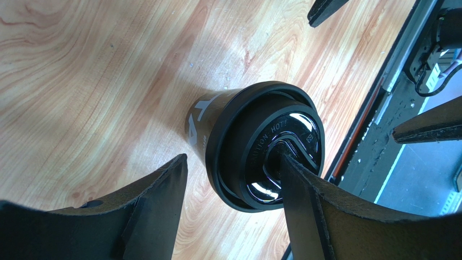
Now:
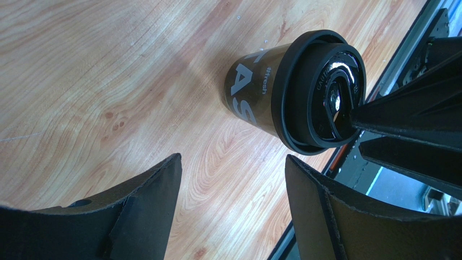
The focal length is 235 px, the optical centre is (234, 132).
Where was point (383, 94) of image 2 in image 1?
[387, 87]
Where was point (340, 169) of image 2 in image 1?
[342, 177]
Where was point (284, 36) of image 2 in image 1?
[249, 66]
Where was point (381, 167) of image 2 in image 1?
[394, 163]
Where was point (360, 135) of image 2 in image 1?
[363, 138]
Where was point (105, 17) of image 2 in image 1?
[48, 110]
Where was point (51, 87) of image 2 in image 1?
[13, 187]
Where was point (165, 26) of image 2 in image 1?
[111, 99]
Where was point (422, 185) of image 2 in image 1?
[453, 166]
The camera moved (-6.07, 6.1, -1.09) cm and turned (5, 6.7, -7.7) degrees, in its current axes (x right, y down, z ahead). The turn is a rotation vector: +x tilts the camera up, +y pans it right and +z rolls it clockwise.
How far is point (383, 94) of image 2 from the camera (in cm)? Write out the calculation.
In image 1: (387, 87)
Lens distortion: small
Without the rotation = (387, 87) rotated by (-5, -6.7, 7.7) degrees = (352, 128)
Parallax in y = 128 − 94 = 34 px
Pixels from centre = 128 − 132 = -4 px
Depth = (focal length × move down − pixels from centre × move ahead) ÷ parallax = (235 × 6.1 − (-4) × (-1.09)) ÷ 34 = (1433.5 − 4.36) ÷ 34 = 1429.14 ÷ 34 = 42.0 cm
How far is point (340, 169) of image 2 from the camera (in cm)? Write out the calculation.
In image 1: (342, 177)
Lens distortion: small
Without the rotation = (342, 177) rotated by (-5, -6.7, 7.7) degrees = (304, 208)
Parallax in y = 208 − 169 = 39 px
Pixels from centre = 208 − 132 = 76 px
Depth = (focal length × move down − pixels from centre × move ahead) ÷ parallax = (235 × 6.1 − 76 × (-1.09)) ÷ 39 = (1433.5 − (-82.84)) ÷ 39 = 1516.34 ÷ 39 = 38.9 cm
